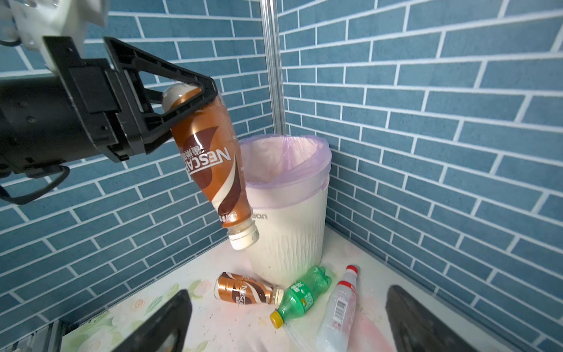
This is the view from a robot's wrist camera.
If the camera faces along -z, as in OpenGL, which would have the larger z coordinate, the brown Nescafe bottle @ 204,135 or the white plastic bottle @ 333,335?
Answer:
the brown Nescafe bottle
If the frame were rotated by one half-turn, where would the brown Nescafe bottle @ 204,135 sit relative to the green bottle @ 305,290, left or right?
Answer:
right
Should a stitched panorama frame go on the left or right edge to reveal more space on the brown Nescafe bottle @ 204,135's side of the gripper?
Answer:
left
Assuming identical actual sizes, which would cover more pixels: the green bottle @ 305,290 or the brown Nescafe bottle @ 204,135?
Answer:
the brown Nescafe bottle
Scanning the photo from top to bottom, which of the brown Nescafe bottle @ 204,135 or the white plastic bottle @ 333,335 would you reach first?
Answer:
the brown Nescafe bottle
